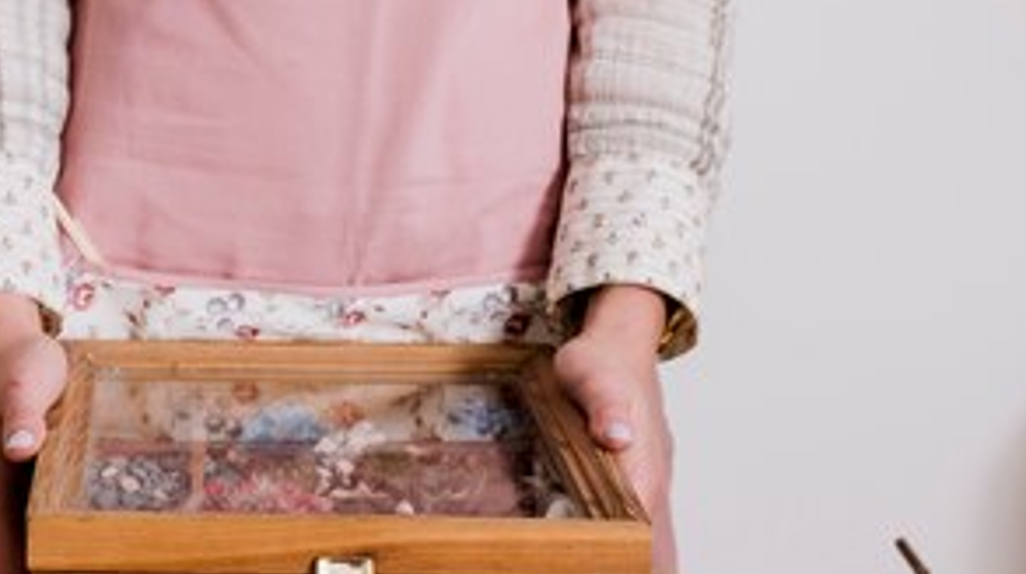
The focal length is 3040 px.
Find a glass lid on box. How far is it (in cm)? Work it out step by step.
Pixel: (316, 449)
Edge pixels: (85, 442), (548, 463)
Size in pixels = √((548 − 85)² + (463 − 442)²) = 463 px
Real size ≈ 19.8 cm
Depth = focal length × real size / size in pixels = 3040 × 19.8 / 463 = 130.0 cm
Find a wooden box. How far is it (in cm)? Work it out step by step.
Pixel: (330, 526)
Edge pixels: (36, 505), (646, 547)
Size in pixels = √((646 − 36)² + (547 − 505)²) = 611 px
Real size ≈ 24.0 cm
Depth = focal length × real size / size in pixels = 3040 × 24.0 / 611 = 119.4 cm
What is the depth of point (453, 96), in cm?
158.6
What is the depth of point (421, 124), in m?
1.583
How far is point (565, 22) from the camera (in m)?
1.623
